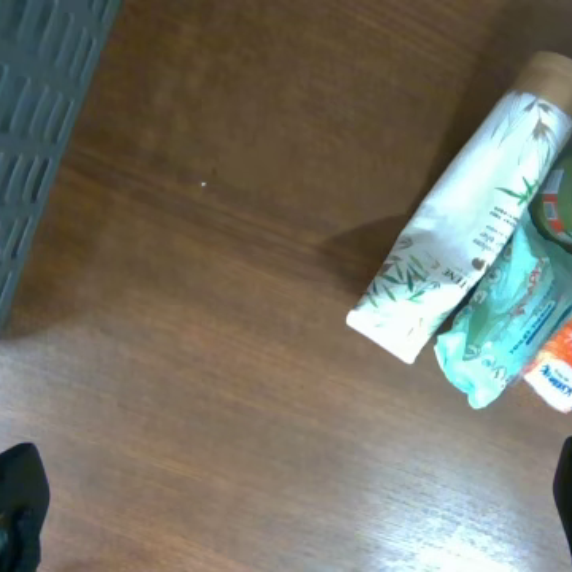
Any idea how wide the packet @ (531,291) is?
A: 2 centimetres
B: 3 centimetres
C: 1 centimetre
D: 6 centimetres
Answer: D: 6 centimetres
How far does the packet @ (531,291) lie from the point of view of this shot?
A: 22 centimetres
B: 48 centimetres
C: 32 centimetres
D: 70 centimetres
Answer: C: 32 centimetres
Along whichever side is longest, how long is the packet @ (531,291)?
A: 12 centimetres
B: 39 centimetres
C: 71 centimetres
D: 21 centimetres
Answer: A: 12 centimetres
